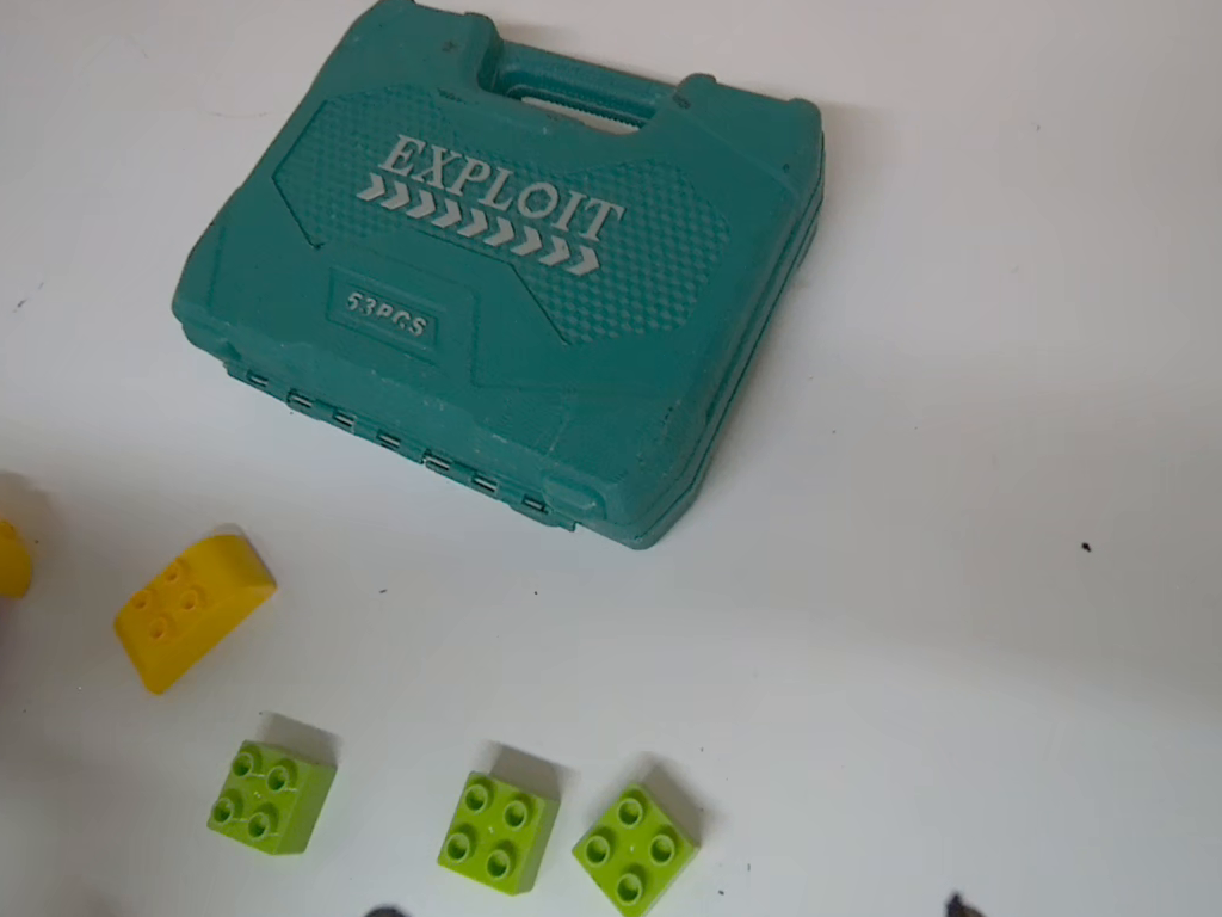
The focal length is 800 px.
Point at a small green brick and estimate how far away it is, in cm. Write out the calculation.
Pixel: (277, 787)
Edge pixels: (226, 780), (318, 817)
Size in pixels = √((318 - 226)² + (817 - 780)²) = 99 px
Physical size ≈ 3.8 cm
Distance from the camera = focal length · physical size / size in pixels = 800 · 3.8 / 99 = 30.7 cm
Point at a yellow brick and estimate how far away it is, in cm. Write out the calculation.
Pixel: (205, 594)
Edge pixels: (160, 574), (219, 640)
Size in pixels = √((219 - 160)² + (640 - 574)²) = 89 px
Physical size ≈ 3.6 cm
Distance from the camera = focal length · physical size / size in pixels = 800 · 3.6 / 89 = 32.4 cm
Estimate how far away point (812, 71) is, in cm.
41.7
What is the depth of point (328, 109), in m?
0.38
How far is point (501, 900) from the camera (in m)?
0.30
